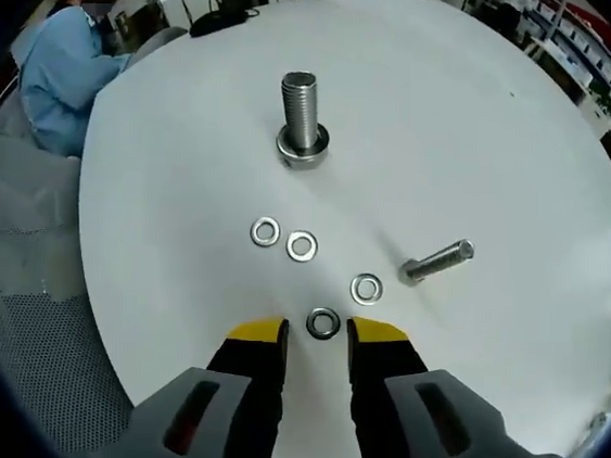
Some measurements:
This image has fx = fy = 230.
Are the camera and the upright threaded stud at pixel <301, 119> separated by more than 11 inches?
no
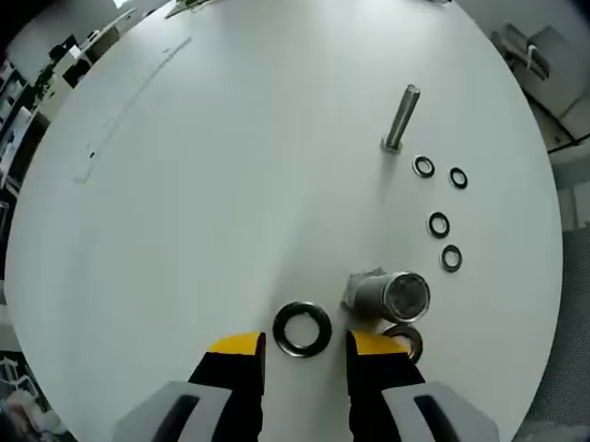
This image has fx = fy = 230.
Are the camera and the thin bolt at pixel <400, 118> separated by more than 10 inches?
no
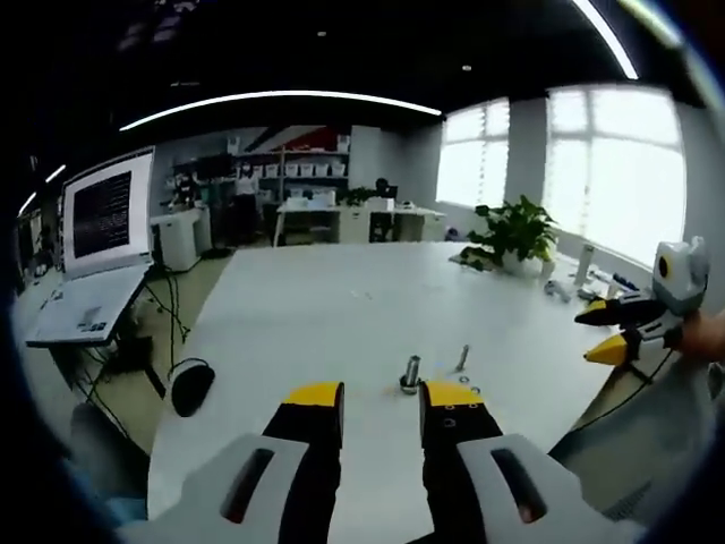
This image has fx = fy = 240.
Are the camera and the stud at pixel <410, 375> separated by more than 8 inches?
yes
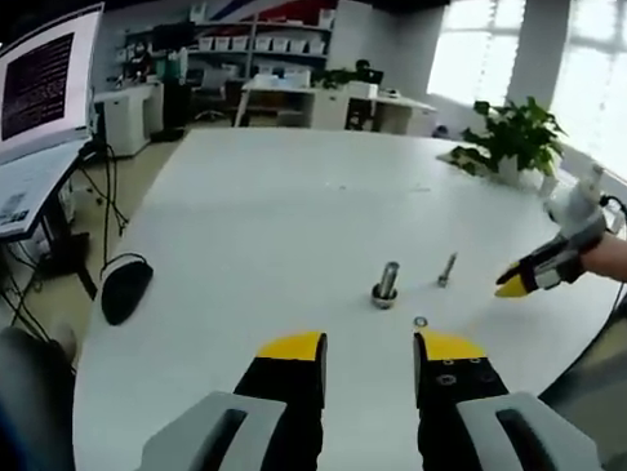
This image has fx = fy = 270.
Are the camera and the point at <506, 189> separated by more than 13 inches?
yes
